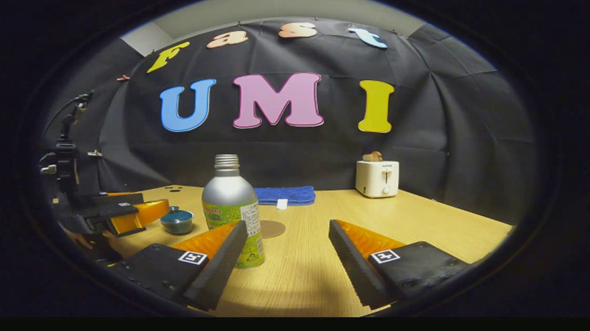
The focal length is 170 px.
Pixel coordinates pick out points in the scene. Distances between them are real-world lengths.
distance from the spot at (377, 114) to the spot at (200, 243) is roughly 709mm
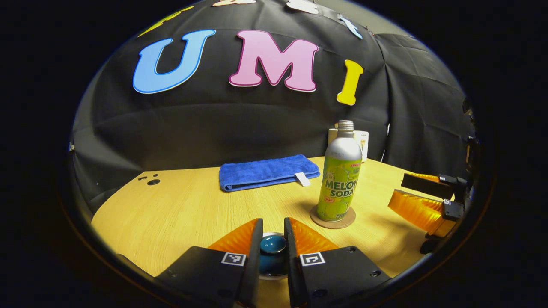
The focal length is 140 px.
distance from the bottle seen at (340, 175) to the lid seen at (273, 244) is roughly 150mm
